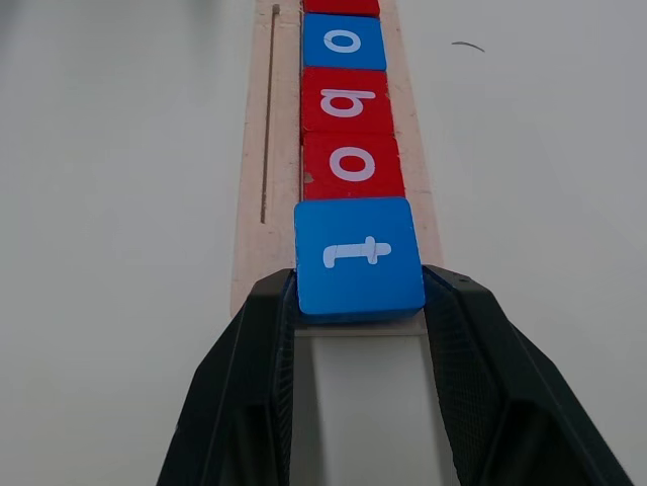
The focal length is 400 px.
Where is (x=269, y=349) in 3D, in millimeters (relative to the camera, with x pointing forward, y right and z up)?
(67, -8, -18)

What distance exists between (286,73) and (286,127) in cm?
2.6

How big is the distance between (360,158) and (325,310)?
50 millimetres

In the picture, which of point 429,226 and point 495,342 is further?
point 429,226

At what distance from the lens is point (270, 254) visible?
0.12 m

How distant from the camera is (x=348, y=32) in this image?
0.14m

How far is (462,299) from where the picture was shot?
0.08m

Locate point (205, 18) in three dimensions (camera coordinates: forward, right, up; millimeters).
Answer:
(161, -46, 91)

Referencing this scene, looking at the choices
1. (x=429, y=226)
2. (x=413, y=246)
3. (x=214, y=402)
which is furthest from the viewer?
(x=429, y=226)

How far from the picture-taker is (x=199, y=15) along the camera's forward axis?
16.2 cm

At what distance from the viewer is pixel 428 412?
0.10m

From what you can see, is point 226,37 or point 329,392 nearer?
point 329,392

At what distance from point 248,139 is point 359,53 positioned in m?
0.05

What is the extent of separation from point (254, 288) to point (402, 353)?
4.6 cm

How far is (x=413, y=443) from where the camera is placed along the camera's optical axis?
0.316ft

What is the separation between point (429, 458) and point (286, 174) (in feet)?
0.29

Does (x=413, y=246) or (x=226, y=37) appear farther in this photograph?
(x=226, y=37)

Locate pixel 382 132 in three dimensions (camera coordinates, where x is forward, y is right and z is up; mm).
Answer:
(123, 20, 34)

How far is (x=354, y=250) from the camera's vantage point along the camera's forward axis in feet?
0.31

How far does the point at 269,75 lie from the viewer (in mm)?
149

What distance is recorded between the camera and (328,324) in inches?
4.21

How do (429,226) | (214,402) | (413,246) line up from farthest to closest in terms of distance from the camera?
1. (429,226)
2. (413,246)
3. (214,402)

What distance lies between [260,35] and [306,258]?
0.11m
